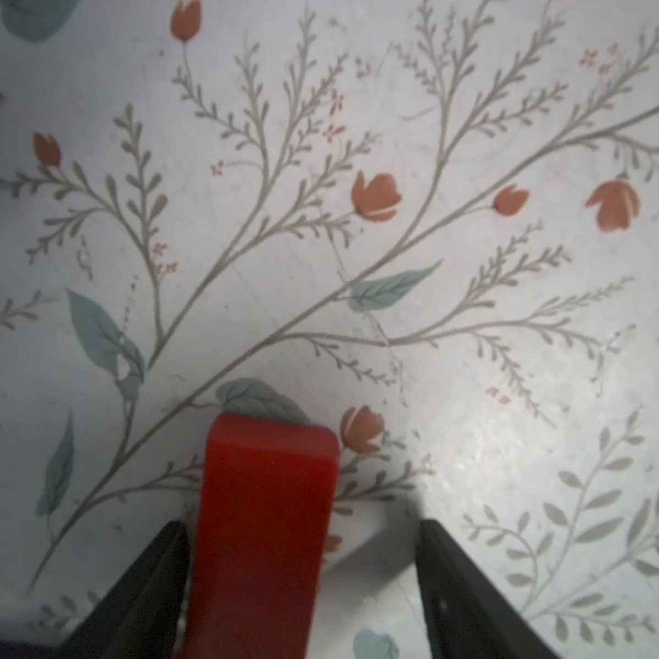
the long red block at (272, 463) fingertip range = 2.9 centimeters
